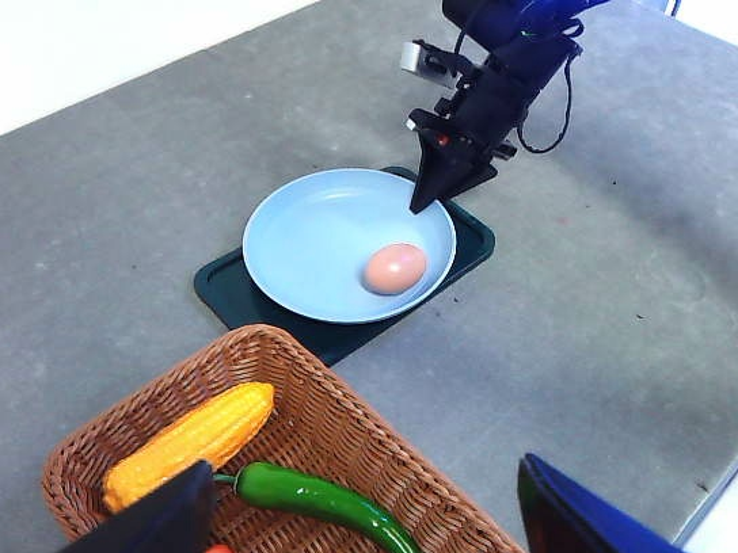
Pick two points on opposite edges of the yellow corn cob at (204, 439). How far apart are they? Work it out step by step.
Physical size ≈ 13.6 cm
Endpoints: (105, 506), (274, 393)
Size in pixels = √((274 − 105)² + (506 − 393)²) = 203 px
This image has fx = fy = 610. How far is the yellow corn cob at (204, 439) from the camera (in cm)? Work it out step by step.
Distance = focal length × physical size ÷ size in pixels = 610 × 13.6 ÷ 203 = 40.9 cm
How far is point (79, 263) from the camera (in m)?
0.606
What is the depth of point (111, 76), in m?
0.780
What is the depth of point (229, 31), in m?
0.862
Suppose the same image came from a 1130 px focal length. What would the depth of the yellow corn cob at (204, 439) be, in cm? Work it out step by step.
Distance = focal length × physical size ÷ size in pixels = 1130 × 13.6 ÷ 203 = 75.7 cm
